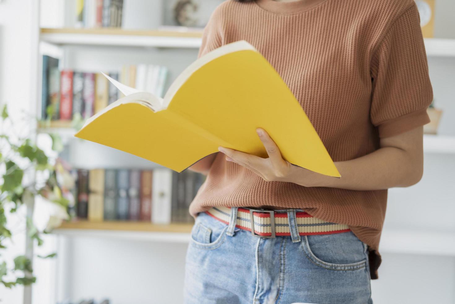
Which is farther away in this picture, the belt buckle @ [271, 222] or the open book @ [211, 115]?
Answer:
The belt buckle.
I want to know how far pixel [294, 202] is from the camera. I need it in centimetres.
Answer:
Around 102.5 centimeters.
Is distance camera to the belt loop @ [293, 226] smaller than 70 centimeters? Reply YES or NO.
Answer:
NO.
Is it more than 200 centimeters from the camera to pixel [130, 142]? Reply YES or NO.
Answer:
NO.
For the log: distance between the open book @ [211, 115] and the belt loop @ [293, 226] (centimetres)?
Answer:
Around 26.2 centimeters.
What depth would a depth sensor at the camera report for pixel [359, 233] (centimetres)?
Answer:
Around 105.3 centimeters.
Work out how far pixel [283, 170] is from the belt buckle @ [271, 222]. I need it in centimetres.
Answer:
Around 12.5 centimeters.
